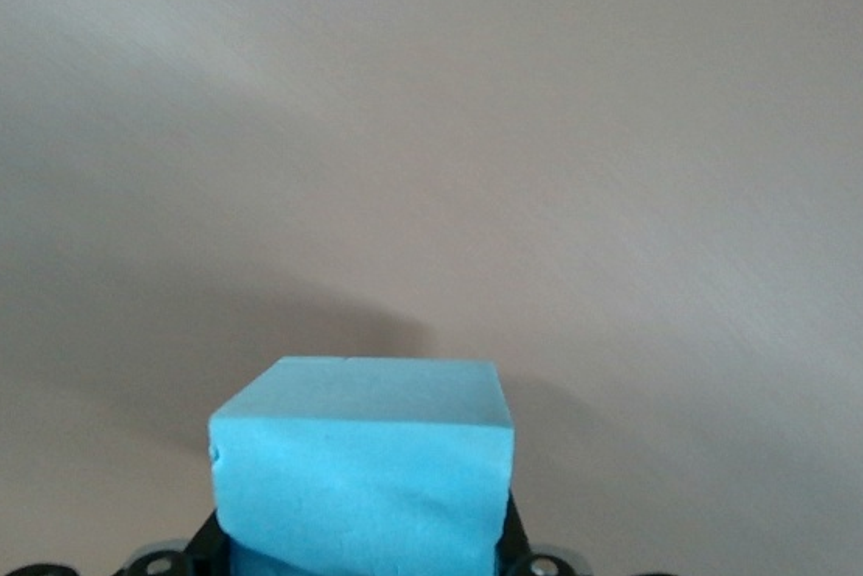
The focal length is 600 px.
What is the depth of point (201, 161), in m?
0.205
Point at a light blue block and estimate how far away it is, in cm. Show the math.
Pixel: (361, 472)
Endpoints: (218, 512), (504, 512)
Size in the image = 504 - 218 = 286 px
True size: about 5.7 cm
Depth = focal length * true size / size in the image = 600 * 5.7 / 286 = 12.0 cm
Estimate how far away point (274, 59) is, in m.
0.202
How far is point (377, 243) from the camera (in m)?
0.210
